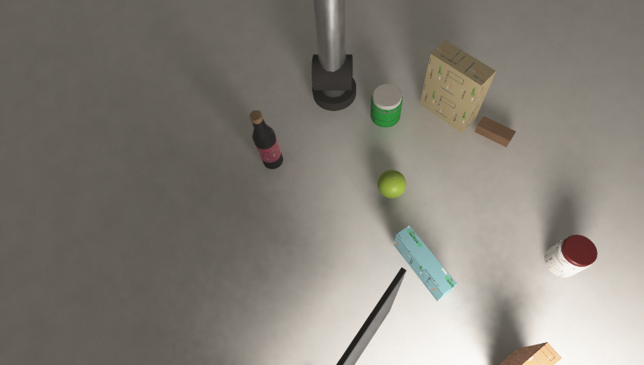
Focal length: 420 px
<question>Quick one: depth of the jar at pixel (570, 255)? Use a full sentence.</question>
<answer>Looking through the camera, the jar at pixel (570, 255) is about 0.948 meters away.</answer>
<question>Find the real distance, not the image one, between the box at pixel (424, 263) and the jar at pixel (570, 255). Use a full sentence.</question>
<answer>The box at pixel (424, 263) and the jar at pixel (570, 255) are 0.323 meters apart.</answer>
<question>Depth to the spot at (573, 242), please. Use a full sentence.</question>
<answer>The depth of the spot at (573, 242) is 0.959 meters.</answer>
